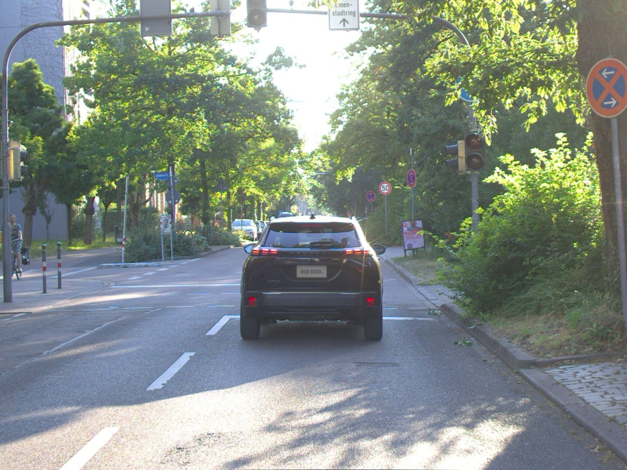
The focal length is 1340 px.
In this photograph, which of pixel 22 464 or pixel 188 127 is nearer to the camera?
pixel 22 464

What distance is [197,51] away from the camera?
56.1 meters

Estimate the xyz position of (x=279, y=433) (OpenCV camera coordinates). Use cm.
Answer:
(-25, 143, 974)

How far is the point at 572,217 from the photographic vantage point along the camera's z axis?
55.8 feet

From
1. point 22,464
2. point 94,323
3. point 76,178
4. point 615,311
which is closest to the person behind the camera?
point 22,464

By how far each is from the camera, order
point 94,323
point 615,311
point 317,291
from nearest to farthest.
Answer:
point 615,311, point 317,291, point 94,323

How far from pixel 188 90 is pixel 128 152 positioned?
3454 mm

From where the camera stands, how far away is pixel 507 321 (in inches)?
710

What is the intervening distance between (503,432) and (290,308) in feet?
20.0

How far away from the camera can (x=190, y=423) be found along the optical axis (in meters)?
10.3

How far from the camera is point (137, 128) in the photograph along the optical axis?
177 ft

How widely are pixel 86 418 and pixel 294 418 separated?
1616 millimetres

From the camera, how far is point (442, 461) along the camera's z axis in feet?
28.5

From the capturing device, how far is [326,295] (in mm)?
15666

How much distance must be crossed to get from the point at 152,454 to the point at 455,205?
30.1 m

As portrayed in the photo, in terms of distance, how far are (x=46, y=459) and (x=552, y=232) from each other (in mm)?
10722

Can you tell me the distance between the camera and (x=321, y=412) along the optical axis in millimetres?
10749

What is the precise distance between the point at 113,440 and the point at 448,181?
92.8ft

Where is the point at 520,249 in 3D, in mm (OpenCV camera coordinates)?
(2930, 208, 18955)

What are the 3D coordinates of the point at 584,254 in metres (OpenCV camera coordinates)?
(3.55, 0.25, 17.54)

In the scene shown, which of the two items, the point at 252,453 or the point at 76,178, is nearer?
the point at 252,453

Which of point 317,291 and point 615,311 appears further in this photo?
point 317,291

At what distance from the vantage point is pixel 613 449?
9136 mm
